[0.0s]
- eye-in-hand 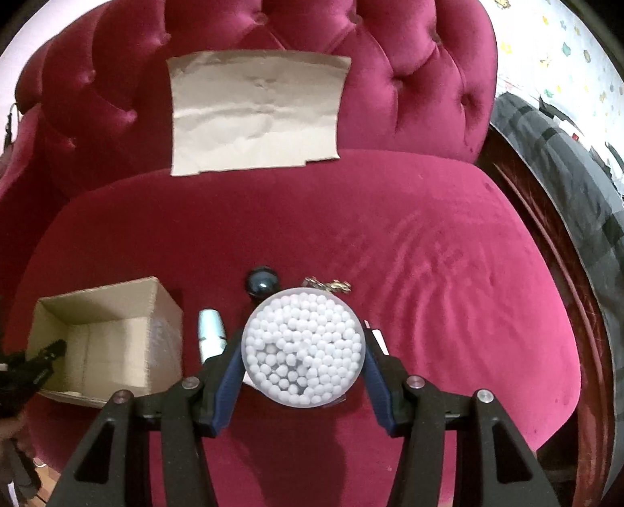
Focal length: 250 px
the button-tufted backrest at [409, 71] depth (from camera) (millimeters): 369
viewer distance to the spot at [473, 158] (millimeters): 502
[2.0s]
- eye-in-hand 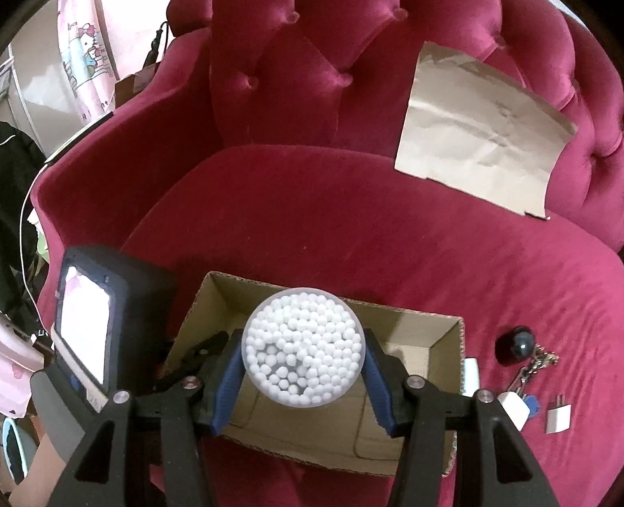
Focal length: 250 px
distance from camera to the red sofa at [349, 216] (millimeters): 314
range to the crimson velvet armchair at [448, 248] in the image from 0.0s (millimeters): 317
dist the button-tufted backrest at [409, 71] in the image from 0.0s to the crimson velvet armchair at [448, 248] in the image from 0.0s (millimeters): 360
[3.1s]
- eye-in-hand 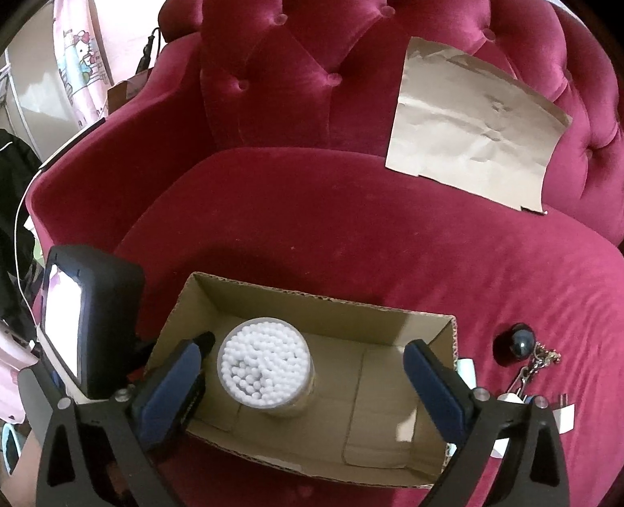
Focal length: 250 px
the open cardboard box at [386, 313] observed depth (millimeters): 161
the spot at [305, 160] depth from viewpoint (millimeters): 402
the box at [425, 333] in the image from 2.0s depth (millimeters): 184
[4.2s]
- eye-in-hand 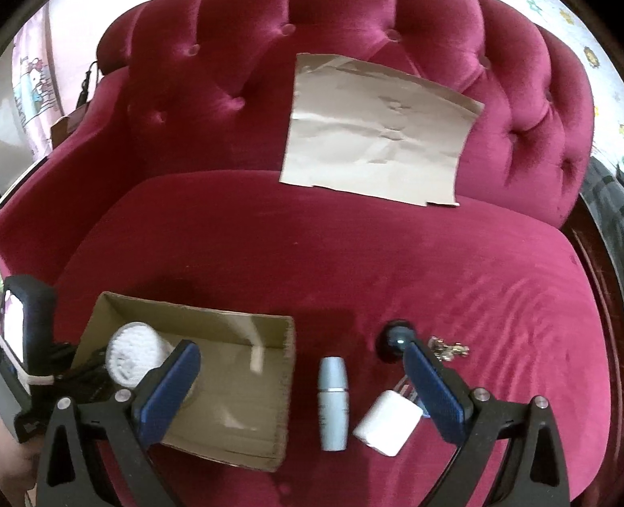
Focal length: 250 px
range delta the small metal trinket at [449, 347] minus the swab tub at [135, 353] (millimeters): 78
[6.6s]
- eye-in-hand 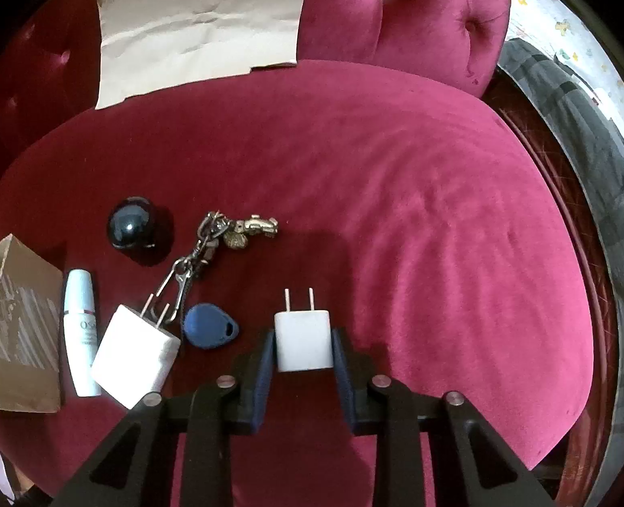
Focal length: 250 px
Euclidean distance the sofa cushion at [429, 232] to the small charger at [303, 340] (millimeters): 125
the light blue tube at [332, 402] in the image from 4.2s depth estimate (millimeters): 182
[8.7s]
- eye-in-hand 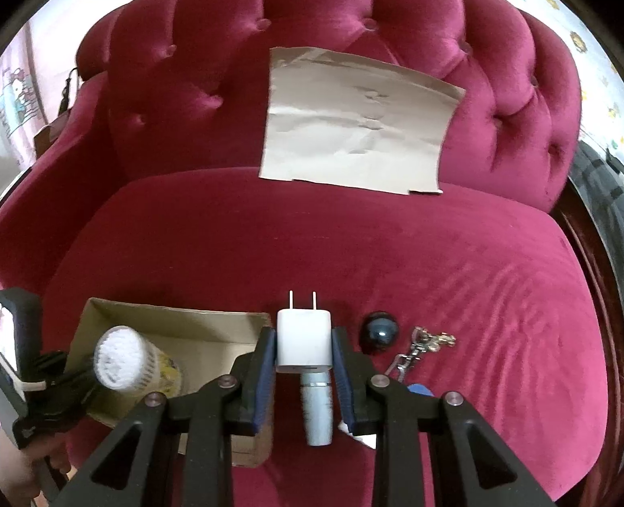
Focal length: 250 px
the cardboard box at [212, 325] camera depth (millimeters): 198
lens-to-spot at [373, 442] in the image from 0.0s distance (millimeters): 178
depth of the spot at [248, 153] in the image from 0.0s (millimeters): 404
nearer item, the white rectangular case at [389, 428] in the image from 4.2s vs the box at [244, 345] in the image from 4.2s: white rectangular case
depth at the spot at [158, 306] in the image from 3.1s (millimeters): 245
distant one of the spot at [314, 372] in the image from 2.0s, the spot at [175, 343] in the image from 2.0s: spot at [175, 343] in the image from 2.0s
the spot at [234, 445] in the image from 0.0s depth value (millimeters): 169
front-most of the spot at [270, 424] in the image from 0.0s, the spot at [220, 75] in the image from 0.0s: spot at [270, 424] in the image from 0.0s
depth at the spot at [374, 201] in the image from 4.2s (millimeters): 374
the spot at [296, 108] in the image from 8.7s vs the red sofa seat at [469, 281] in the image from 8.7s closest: red sofa seat at [469, 281] in the image from 8.7s
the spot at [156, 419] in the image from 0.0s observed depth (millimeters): 56
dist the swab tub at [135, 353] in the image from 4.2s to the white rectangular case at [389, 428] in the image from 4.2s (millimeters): 213
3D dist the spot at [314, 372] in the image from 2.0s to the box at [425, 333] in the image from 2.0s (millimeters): 132
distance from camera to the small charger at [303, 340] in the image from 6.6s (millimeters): 112
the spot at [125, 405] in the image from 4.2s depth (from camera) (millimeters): 52
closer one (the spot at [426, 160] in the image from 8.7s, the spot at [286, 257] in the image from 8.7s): spot at [286, 257] in the image from 8.7s
